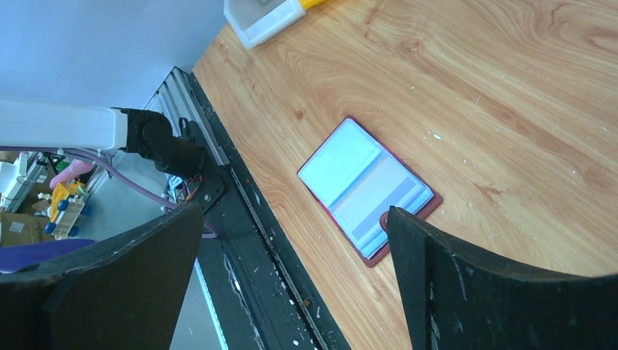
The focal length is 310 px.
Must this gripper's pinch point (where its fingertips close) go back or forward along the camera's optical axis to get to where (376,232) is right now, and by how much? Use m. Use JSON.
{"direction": "forward", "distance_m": 0.176}

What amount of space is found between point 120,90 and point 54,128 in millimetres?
382

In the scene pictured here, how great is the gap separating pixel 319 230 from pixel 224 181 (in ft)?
0.66

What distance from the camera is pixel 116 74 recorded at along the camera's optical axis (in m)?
0.68

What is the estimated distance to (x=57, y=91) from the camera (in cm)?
64.9

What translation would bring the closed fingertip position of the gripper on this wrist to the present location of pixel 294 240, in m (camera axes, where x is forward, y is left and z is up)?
(0.244, 0.008, -0.066)

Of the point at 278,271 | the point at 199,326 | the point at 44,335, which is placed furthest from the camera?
the point at 199,326

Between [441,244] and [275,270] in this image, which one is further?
[275,270]

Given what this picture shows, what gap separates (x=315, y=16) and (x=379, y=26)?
0.412 feet

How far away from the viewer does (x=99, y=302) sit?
0.08 meters

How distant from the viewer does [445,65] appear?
34.2 cm

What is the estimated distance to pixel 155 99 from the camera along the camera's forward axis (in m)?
0.73

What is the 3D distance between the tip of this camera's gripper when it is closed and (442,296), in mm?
78

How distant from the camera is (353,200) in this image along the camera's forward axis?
35.1cm

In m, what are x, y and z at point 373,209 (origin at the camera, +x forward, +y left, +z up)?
(0.334, -0.072, -0.039)

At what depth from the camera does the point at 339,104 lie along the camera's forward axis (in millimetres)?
414

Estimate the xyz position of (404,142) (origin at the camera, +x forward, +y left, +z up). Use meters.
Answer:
(0.344, -0.109, 0.034)

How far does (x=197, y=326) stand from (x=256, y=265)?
0.433 ft

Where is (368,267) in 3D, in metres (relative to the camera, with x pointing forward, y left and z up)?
(0.328, -0.066, -0.100)

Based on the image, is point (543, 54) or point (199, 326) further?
point (199, 326)

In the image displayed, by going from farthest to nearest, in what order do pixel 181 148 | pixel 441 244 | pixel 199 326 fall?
pixel 181 148 > pixel 199 326 > pixel 441 244

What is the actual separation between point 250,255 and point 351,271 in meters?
0.15

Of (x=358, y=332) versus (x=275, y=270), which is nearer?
(x=358, y=332)

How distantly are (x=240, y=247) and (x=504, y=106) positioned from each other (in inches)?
14.22

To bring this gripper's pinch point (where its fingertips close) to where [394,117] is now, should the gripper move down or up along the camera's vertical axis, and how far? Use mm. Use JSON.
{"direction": "up", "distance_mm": 83}

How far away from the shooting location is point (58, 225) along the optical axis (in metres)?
0.75

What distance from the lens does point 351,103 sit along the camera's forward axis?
403mm
